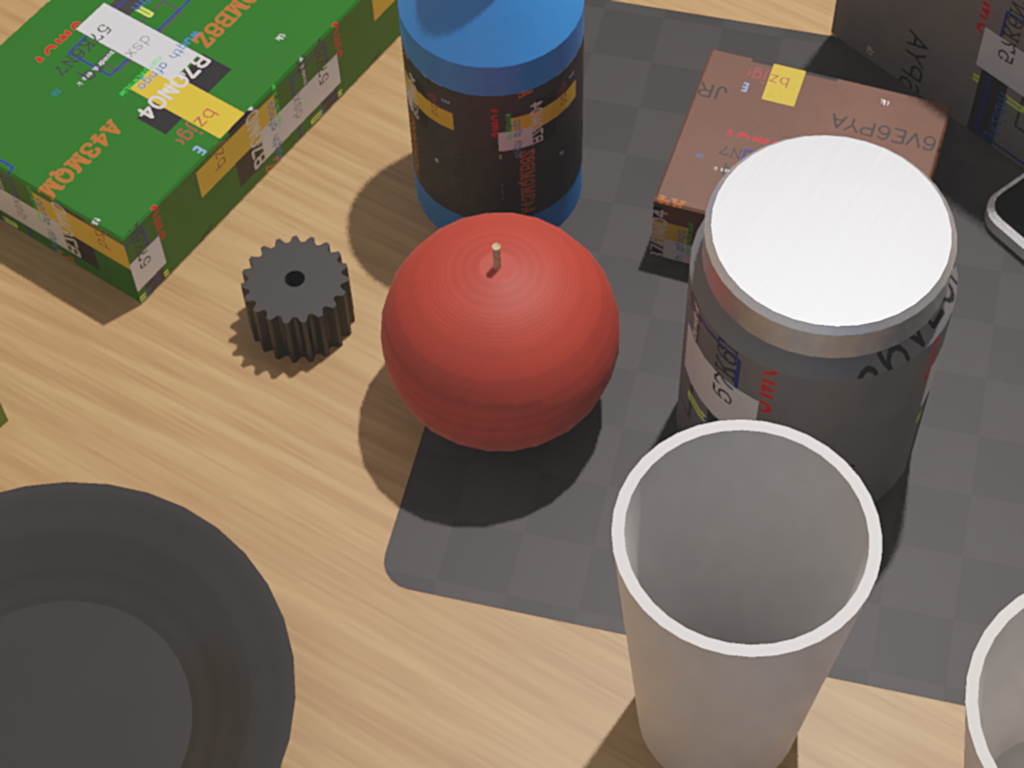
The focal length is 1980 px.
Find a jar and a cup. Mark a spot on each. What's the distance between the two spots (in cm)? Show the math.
Jar: pixel (821, 300), depth ≈ 54.3 cm
Cup: pixel (738, 575), depth ≈ 56.9 cm
Difference across the image ≈ 8.0 cm
Depth difference = 56.9 − 54.3 = 2.6 cm
Distance = √(difference across the image² + depth difference²) = √(8.0² + 2.6²) = 8.4 cm
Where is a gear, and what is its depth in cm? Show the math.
Location: (298, 299)
Edge pixels: (289, 242), (307, 359)
Apparent size = √((307 − 289)² + (359 − 242)²) = 118 px
Physical size ≈ 4.0 cm
Distance from the camera = focal length × physical size ÷ apparent size = 1980 × 4.0 ÷ 118 = 67.1 cm
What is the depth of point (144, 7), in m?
0.70
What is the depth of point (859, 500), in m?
0.50
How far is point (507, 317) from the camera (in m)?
0.59
